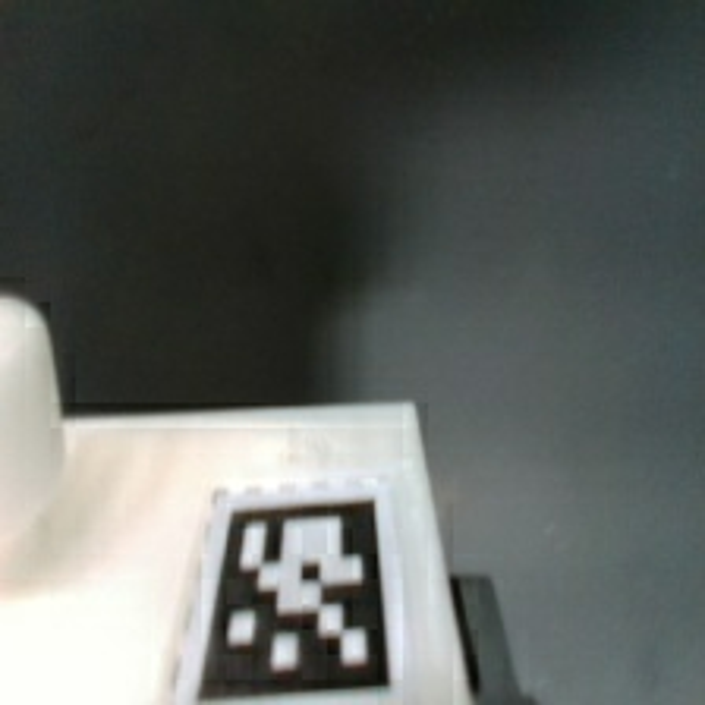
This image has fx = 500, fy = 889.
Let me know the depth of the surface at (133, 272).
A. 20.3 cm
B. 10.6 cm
B.
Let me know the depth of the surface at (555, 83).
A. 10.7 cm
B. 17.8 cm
A.
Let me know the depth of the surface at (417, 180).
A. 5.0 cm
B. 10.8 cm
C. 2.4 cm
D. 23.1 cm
B.
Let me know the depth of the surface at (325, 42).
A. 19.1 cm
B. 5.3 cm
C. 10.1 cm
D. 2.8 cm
C.
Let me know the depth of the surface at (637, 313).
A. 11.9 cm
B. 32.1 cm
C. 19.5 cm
A.
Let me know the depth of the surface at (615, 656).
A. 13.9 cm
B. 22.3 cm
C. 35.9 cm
A.
